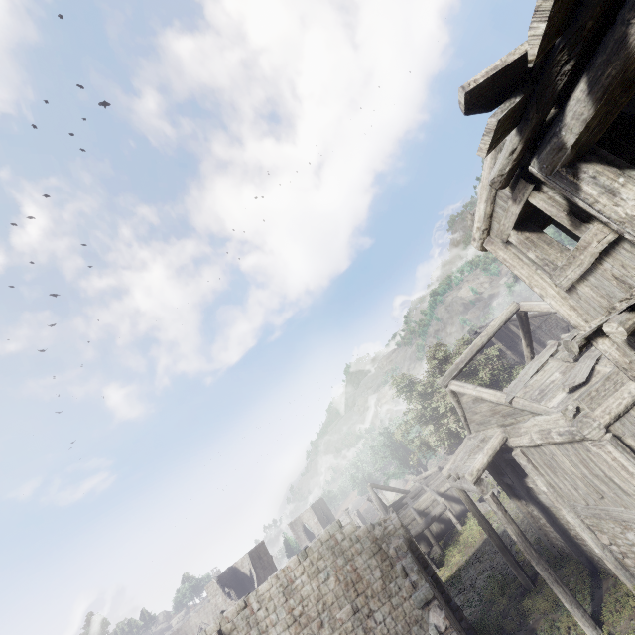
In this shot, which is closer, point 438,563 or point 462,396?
point 462,396

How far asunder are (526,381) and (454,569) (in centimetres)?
1790

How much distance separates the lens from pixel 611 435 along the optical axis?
7.89 meters

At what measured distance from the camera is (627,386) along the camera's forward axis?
8414mm

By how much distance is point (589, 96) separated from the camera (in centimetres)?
349

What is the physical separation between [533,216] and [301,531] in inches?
2645

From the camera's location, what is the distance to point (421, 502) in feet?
90.2

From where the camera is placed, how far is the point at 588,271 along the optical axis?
5.01 m

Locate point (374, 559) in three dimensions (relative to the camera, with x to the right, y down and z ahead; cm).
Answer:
(271, 1147, 1508)

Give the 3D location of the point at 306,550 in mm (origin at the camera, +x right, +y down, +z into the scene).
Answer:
(-560, 11422, 15586)

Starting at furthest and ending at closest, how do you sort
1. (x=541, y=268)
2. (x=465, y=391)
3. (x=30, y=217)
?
(x=30, y=217)
(x=465, y=391)
(x=541, y=268)

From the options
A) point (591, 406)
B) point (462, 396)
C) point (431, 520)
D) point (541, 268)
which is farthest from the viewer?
point (431, 520)

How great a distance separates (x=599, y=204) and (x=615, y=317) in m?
1.77

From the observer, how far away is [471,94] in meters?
3.59

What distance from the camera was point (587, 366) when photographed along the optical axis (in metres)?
9.30

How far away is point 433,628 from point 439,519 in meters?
18.1

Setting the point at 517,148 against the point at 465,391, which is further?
the point at 465,391

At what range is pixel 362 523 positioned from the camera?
56781 millimetres

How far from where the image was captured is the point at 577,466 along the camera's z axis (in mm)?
9312

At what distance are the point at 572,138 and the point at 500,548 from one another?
17718 mm

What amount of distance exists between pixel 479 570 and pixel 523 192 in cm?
2281

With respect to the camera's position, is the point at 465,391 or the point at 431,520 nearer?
the point at 465,391

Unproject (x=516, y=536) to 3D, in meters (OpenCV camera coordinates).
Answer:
(7.00, 7.70, 11.18)
